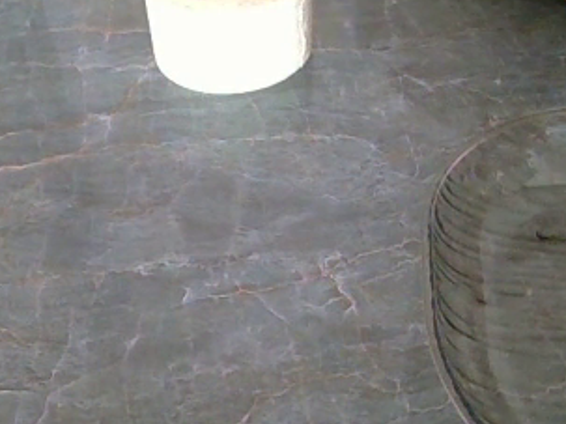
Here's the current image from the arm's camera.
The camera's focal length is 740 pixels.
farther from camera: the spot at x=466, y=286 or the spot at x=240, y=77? The spot at x=240, y=77.
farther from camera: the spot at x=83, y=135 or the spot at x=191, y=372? The spot at x=83, y=135.
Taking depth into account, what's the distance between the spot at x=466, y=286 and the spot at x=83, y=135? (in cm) 15 centimeters.
